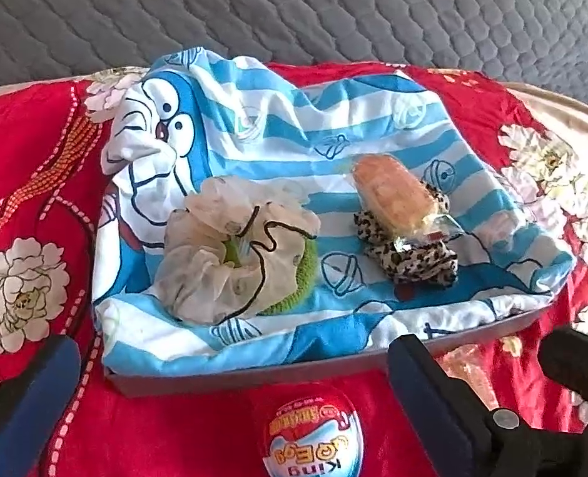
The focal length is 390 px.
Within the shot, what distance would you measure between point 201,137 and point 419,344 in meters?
0.256

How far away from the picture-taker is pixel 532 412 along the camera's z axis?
21.4 cm

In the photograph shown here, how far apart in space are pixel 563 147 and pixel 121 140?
0.522 m

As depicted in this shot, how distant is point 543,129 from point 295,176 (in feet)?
1.279

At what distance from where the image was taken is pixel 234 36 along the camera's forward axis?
0.500 metres

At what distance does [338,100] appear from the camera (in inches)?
12.78

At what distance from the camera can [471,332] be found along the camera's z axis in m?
0.222

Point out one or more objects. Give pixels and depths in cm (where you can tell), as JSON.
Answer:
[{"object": "cream ruffled fabric scrunchie", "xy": [237, 257], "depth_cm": 21.3}, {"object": "clear-wrapped bread roll", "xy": [393, 194]}, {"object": "blue-and-white striped cartoon-cat cloth", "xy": [306, 138], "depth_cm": 33.1}, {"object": "leopard-print scrunchie", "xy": [412, 257], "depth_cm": 24.8}, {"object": "green knitted ring", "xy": [299, 282]}, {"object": "blue-and-red foil egg-shaped candy", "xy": [315, 451], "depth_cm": 16.5}]

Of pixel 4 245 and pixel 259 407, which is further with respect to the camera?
pixel 4 245

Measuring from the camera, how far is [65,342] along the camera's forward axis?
0.095m

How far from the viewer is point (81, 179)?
0.288 metres

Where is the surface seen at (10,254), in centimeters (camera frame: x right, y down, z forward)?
(-20.3, 1.3, 22.6)

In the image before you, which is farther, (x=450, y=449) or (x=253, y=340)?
(x=253, y=340)

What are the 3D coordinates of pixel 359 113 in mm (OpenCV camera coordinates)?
(60, -110, 328)

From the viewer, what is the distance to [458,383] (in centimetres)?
8.9

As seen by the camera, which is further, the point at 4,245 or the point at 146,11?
the point at 146,11

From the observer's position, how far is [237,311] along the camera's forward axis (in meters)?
0.199

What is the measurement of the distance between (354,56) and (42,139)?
478 mm
